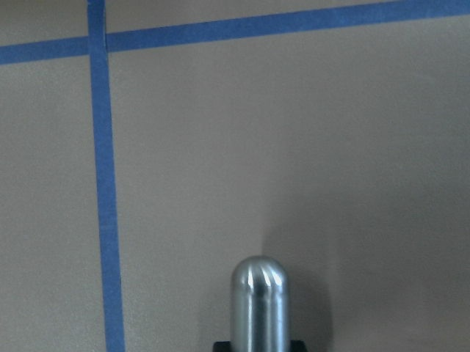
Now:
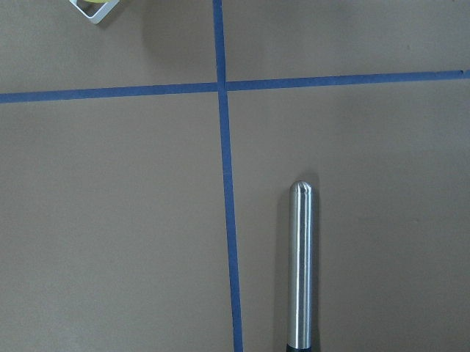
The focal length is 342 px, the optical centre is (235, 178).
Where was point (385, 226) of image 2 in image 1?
out of view
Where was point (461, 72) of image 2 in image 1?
out of view
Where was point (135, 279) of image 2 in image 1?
out of view
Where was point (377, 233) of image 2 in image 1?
out of view
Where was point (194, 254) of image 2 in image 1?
out of view
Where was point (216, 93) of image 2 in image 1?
[88, 59]
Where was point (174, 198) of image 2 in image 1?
[8, 275]
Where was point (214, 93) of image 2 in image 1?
[84, 60]
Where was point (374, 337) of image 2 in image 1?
out of view
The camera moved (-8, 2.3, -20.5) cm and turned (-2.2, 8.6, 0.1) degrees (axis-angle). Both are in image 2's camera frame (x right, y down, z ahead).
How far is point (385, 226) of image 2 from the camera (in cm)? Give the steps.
Same point in image 1: out of view, so can't triangulate
Estimated depth ≈ 37.7 cm
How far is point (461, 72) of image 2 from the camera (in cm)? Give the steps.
Same point in image 1: out of view, so can't triangulate
Estimated depth ≈ 37.4 cm
